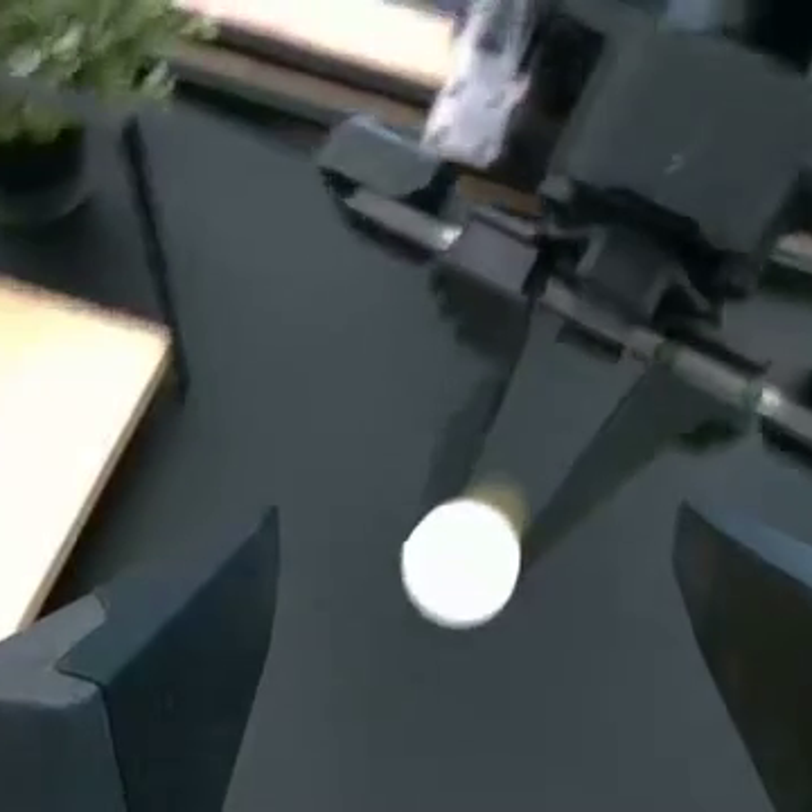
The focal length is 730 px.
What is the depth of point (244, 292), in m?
0.433
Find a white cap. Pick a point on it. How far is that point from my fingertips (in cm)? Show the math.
Where the fingertips would meet: at (475, 540), depth ≈ 11.0 cm
White cap: at (463, 544), depth ≈ 17.1 cm
Forward = object depth - fingertip depth = 17.1 - 11.0 = 6.1 cm
Right of the fingertips ≈ 0.3 cm
Down from the fingertips ≈ 1.2 cm
Straight-line distance = √(forward² + right² + down²) = √(6.1² + 0.3² + 1.2²) = 6.2 cm
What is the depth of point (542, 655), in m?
0.355
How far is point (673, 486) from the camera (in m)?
0.416
